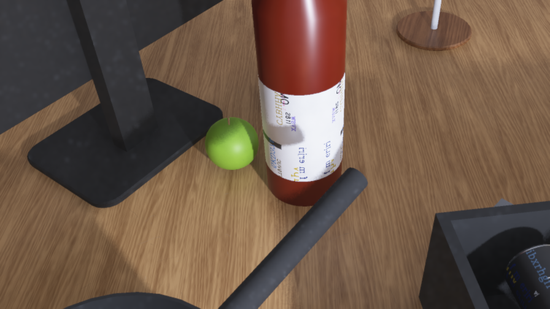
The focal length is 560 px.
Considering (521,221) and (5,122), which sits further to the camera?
(5,122)

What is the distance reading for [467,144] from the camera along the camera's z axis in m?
0.698

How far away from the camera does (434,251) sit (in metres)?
0.471

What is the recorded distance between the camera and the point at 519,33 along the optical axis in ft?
2.906

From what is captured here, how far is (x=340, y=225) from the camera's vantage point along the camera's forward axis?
2.005ft

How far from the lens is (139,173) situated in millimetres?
677

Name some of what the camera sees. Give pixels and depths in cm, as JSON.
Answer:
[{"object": "monitor", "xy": [108, 56], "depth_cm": 62.7}]

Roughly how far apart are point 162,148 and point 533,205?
1.433ft

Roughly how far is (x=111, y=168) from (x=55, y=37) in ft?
0.567

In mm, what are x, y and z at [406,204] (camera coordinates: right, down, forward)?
(147, 56, 628)

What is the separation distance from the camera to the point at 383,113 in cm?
75.3

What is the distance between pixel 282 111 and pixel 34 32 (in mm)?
268

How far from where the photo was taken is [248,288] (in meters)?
0.413

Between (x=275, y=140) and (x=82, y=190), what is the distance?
0.248 metres

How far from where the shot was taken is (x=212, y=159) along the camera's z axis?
2.183 ft

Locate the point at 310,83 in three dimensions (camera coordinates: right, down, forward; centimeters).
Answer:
(3.4, -6.6, 52.3)

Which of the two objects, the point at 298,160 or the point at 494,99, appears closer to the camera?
the point at 298,160

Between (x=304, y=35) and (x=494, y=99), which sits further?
(x=494, y=99)
